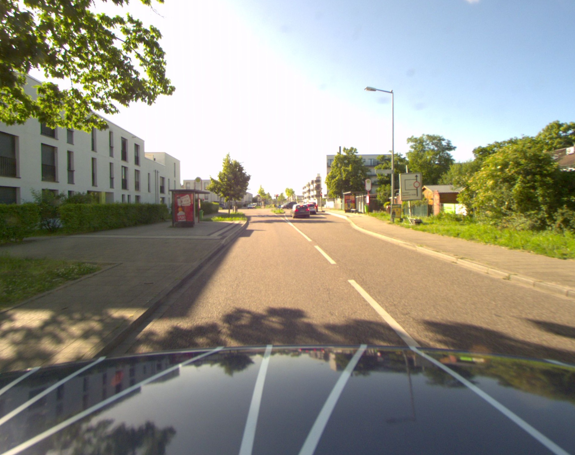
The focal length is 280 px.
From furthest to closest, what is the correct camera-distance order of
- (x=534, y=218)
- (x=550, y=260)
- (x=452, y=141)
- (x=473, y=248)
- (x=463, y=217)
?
(x=452, y=141), (x=463, y=217), (x=534, y=218), (x=473, y=248), (x=550, y=260)

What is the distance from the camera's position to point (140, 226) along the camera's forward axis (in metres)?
17.9

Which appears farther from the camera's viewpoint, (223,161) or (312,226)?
(223,161)

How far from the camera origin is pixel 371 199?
3215 cm

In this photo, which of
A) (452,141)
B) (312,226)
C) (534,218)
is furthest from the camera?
(452,141)

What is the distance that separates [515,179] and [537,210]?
138cm

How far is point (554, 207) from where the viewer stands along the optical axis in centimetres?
1062

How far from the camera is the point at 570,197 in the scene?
1114 cm

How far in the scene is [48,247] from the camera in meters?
9.16

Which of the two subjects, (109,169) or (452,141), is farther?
(452,141)

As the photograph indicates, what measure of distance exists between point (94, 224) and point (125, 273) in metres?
9.28

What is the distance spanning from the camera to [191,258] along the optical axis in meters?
8.07

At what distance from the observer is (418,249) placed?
9.36m

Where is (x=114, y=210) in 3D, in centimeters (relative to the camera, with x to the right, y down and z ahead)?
(-982, -96, 1508)

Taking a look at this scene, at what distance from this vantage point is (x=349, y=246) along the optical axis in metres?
10.5

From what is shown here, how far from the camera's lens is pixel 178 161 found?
44.8 m

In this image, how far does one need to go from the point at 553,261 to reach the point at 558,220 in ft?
13.2

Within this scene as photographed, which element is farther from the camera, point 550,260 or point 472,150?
point 472,150

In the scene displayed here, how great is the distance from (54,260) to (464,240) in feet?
44.0

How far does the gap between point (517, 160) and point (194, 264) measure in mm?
12579

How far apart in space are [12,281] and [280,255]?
6.41m

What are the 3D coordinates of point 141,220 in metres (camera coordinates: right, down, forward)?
(-9.90, -0.48, 18.08)

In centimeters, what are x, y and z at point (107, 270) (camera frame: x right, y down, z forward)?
(-436, 101, 653)
